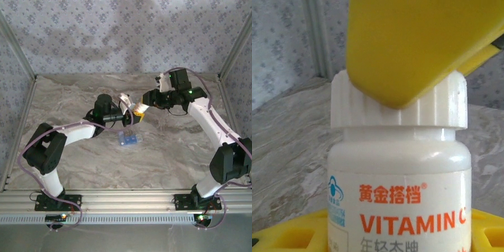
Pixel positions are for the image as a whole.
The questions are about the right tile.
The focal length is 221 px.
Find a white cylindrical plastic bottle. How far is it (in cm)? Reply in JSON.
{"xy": [399, 191], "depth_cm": 5.0}
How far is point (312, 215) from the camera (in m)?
0.079
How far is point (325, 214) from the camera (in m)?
0.081
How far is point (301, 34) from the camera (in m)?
0.612
